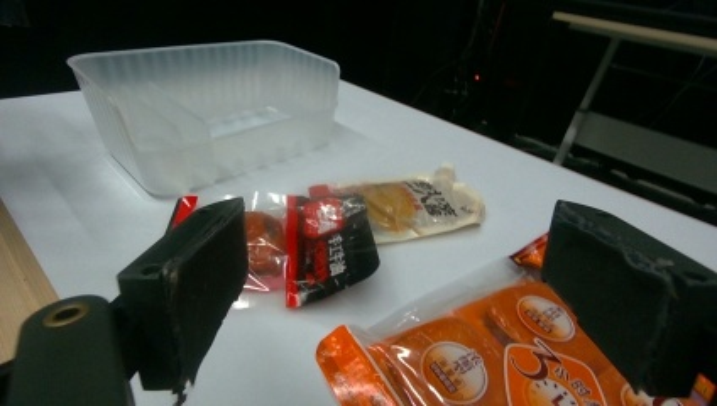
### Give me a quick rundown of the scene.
A gripper with two dark jaws is over a white table holding several packaged food items. There's a mostly orange packet at the front, a red and black packet and a pale one further back, and an empty translucent plastic container behind them. The background is mostly dark, with part of another table at the upper right.

### Which is the more faraway one, the orange packet at pixel (472,356) or the point at (301,105)?
point at (301,105)

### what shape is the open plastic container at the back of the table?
Roughly rectangular with rounded corners

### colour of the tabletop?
White

